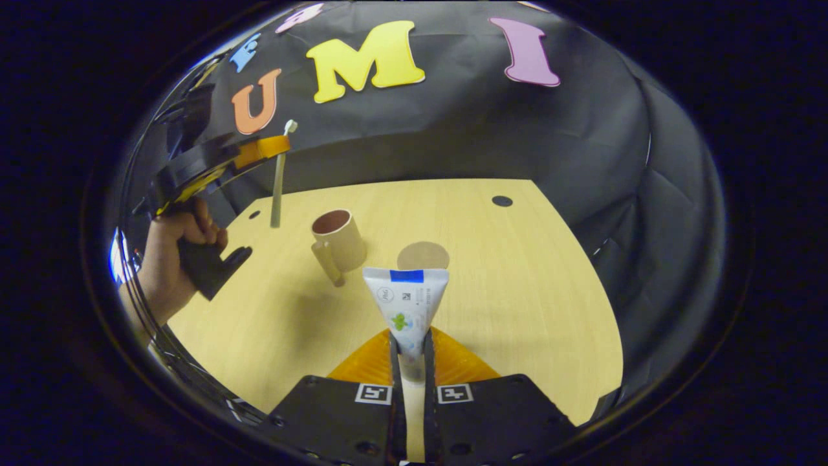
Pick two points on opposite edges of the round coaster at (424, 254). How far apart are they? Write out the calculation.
Physical size ≈ 8.9 cm
Edge pixels: (398, 255), (449, 255)
Apparent size = 449 - 398 = 51 px
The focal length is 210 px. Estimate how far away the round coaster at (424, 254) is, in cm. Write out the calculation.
Depth = focal length * physical size / apparent size = 210 * 8.9 / 51 = 36.6 cm
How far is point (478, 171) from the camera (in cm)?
57.2
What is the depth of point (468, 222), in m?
0.43
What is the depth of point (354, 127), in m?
0.51
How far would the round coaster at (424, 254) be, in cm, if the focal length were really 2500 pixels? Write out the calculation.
Depth = focal length * physical size / apparent size = 2500 * 8.9 / 51 = 436.3 cm
